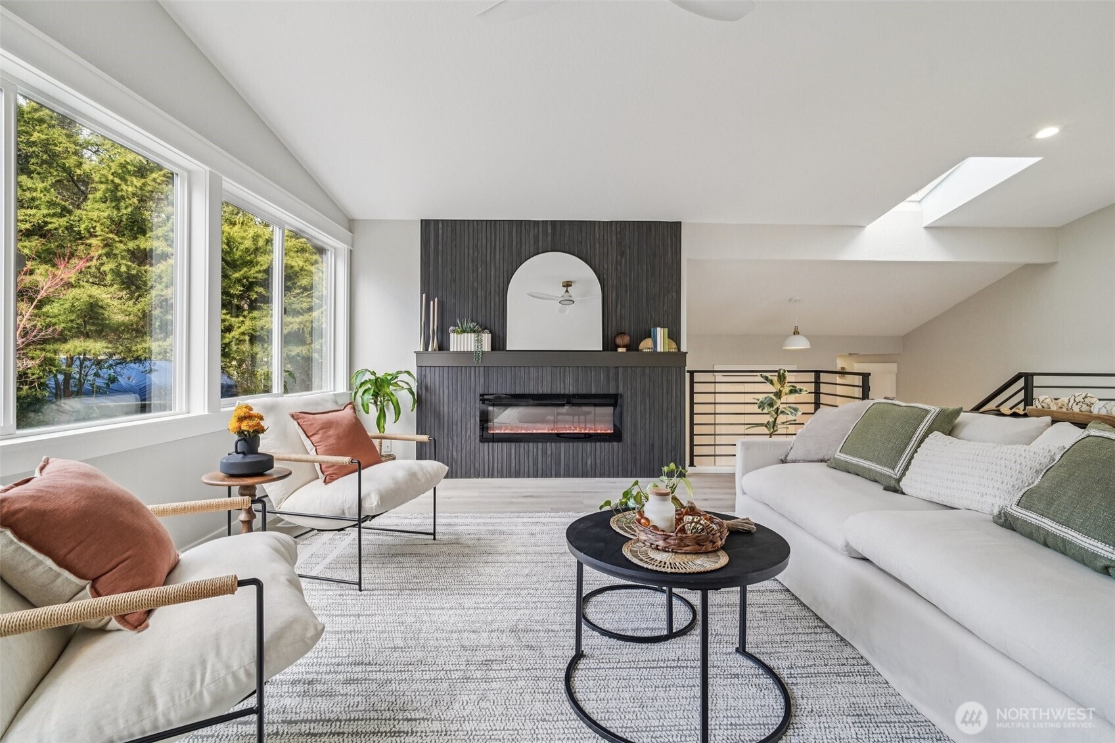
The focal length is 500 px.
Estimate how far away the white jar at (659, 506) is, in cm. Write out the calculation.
Endpoints: (659, 487), (659, 530)
Real size ≈ 17.6 cm
Size in the image = 530 − 487 = 43 px
Distance from the camera = focal length × real size / size in the image = 500 × 17.6 / 43 = 204.7 cm
